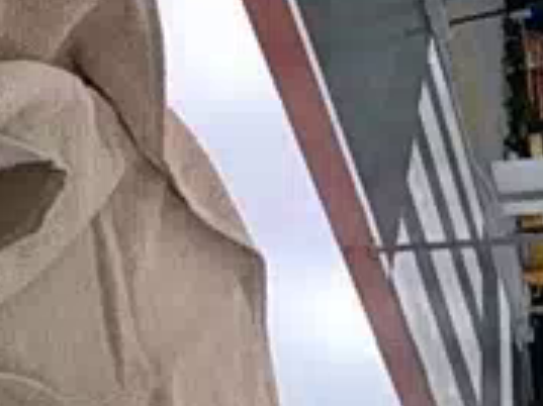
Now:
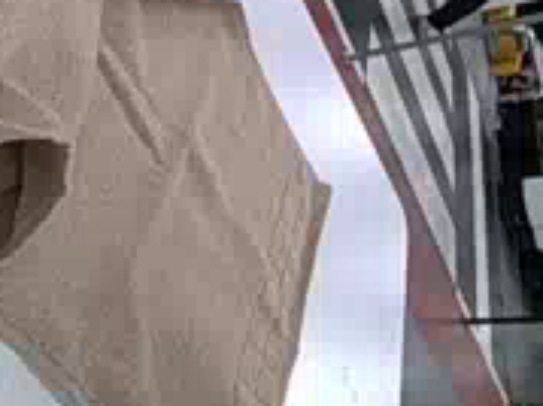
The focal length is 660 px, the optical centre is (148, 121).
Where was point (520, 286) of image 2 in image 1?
out of view
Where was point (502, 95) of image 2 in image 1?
[535, 306]
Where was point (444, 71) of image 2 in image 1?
[474, 273]
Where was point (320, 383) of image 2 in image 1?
out of view
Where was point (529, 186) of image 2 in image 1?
out of view
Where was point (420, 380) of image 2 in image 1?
out of view
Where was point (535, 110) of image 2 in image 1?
out of view
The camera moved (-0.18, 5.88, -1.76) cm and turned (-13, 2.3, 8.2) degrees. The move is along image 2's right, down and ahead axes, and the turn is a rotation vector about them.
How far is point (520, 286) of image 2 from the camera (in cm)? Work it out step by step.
In image 1: out of view, so can't triangulate
Depth ~ 793.0 cm
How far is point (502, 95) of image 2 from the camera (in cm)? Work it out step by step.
In image 1: (535, 306)
Lens distortion: small
With the camera's turn undone = (535, 306) rotated by (13, -2.3, -8.2) degrees = (501, 98)
Shift in y = 98 - 95 = 3 px, too small to triangulate
Depth ~ 810.4 cm
